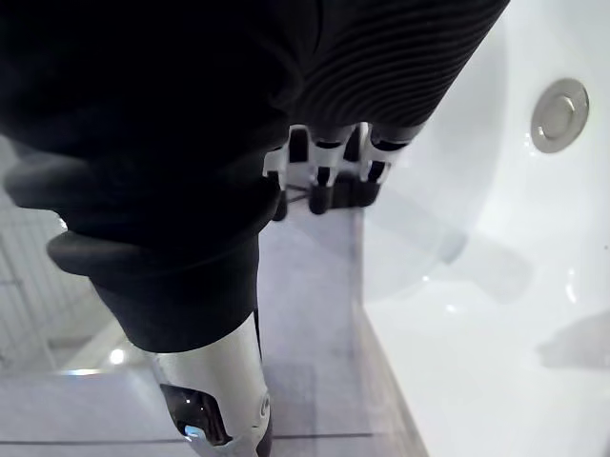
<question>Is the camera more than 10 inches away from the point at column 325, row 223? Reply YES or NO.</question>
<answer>YES</answer>
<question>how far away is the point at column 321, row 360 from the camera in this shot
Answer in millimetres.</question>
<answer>565</answer>
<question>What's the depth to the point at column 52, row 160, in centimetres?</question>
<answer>4.7</answer>
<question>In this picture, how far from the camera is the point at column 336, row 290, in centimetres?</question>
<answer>51.3</answer>
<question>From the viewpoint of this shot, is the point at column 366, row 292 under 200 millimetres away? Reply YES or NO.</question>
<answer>NO</answer>
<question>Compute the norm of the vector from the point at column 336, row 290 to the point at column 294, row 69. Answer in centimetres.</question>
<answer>47.9</answer>
